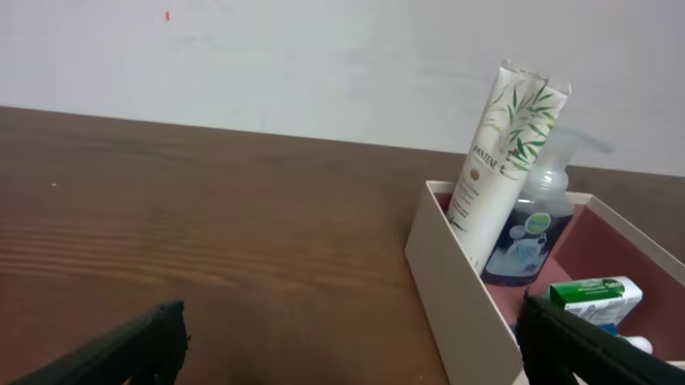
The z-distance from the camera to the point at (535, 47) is 55.8 centimeters.
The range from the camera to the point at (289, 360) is 26.0 centimeters.
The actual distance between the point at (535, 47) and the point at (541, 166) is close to 35.7 centimeters.
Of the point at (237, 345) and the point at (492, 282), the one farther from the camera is the point at (492, 282).
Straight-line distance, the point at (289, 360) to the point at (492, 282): 21.9 centimeters.
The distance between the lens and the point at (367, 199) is 47.1 centimeters.
